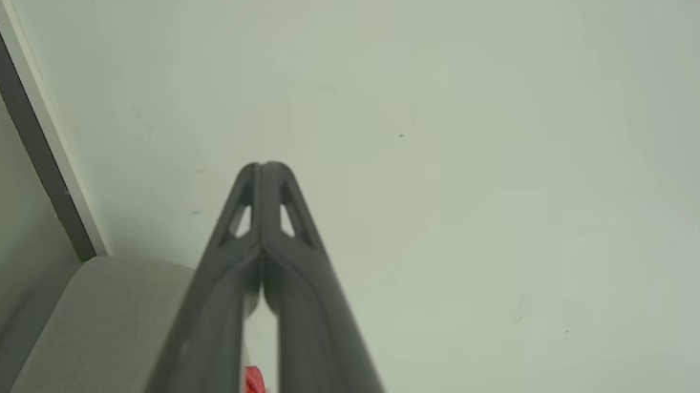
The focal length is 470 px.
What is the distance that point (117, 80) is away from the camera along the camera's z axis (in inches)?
22.65

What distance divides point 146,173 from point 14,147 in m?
0.212

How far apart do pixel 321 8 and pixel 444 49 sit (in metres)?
0.146

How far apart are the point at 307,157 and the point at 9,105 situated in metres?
0.438

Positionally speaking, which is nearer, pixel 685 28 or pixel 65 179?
pixel 685 28

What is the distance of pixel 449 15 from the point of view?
0.496m

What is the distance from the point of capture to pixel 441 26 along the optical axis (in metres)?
0.504

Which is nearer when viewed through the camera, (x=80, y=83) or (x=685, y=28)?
(x=685, y=28)

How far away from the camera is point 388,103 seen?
0.569 meters

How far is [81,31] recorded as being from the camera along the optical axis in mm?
528

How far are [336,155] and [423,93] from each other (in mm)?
146

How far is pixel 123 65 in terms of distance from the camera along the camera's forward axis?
56.3cm

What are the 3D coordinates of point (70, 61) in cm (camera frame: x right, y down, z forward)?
(-36.8, -17.9, 54.8)

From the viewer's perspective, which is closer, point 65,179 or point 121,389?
point 121,389

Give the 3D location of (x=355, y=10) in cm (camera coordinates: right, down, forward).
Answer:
(0.8, -21.3, 52.4)

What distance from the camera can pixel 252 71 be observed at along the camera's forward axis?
593mm

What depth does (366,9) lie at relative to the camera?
1.710 ft

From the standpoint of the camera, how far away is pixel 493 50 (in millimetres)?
508

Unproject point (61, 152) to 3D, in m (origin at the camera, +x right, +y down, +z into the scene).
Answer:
(-0.430, -0.065, 0.628)

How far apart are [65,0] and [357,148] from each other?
416mm

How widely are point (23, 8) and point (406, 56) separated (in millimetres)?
475
